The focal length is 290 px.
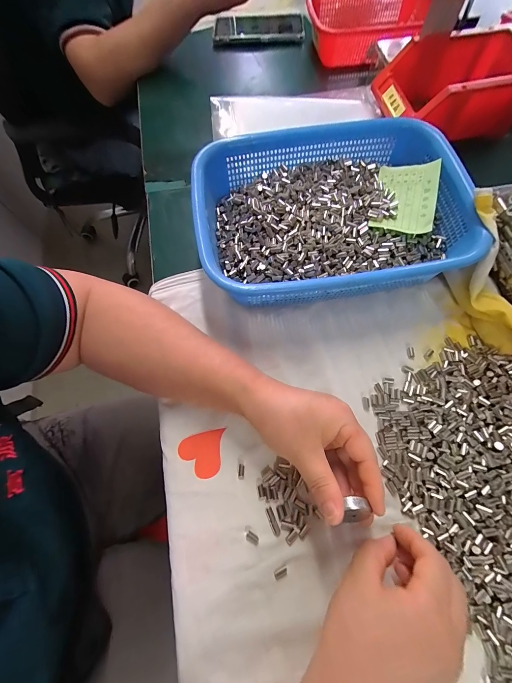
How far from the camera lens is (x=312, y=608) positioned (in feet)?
0.775

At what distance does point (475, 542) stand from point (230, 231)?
374mm

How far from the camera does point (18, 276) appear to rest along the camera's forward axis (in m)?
0.227

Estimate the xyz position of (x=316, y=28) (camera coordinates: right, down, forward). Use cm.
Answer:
(9.6, -50.0, 46.4)

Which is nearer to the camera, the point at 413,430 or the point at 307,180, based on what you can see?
the point at 413,430

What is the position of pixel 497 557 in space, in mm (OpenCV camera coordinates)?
(196, 175, 235)

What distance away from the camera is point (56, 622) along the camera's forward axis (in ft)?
0.745

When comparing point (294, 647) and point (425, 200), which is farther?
point (425, 200)

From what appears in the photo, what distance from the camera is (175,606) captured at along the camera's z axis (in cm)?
24.0

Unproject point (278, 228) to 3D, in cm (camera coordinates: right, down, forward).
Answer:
(2.5, -12.4, 32.0)

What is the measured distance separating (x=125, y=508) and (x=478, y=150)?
0.720 metres

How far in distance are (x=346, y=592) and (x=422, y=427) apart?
0.503 ft

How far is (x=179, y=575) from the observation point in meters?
0.246

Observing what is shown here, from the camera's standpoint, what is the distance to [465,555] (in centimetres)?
24.1

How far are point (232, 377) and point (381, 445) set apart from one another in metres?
0.161

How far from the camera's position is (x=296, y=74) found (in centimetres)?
57.4

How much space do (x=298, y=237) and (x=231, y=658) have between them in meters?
0.378

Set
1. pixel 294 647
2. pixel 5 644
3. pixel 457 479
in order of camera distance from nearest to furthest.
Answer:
1. pixel 5 644
2. pixel 294 647
3. pixel 457 479

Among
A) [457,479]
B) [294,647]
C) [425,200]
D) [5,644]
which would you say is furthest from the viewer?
[425,200]

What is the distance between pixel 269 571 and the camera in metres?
0.246

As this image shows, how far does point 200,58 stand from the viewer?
1.849ft

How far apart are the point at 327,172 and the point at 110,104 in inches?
21.18
